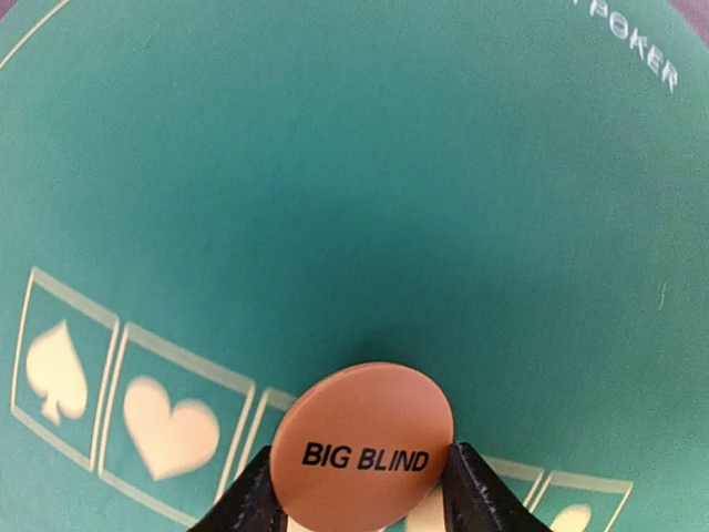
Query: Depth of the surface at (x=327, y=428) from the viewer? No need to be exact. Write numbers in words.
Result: Eight centimetres.
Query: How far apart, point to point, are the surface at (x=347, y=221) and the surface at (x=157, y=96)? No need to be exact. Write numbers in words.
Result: Seven centimetres.
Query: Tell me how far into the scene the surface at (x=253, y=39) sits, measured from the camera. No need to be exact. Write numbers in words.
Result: Ten centimetres.
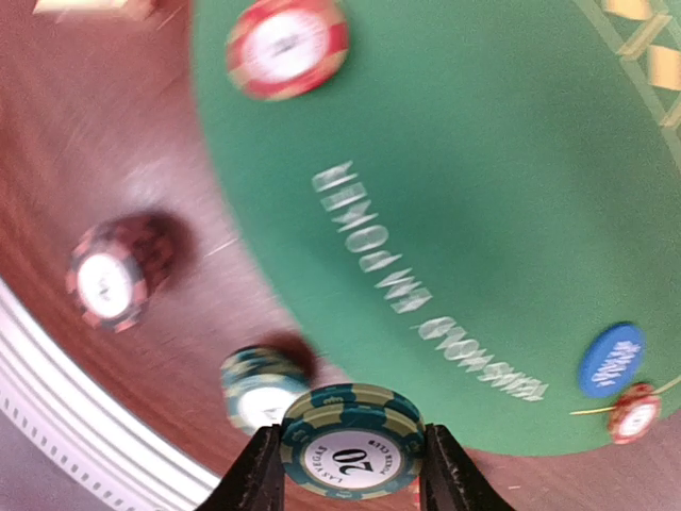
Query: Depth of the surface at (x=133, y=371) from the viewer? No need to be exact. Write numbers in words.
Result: Seventeen centimetres.
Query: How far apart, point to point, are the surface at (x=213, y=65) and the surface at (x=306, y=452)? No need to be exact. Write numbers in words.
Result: Fifteen centimetres.
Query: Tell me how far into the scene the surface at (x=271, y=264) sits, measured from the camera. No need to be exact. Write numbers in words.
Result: Fifteen centimetres.
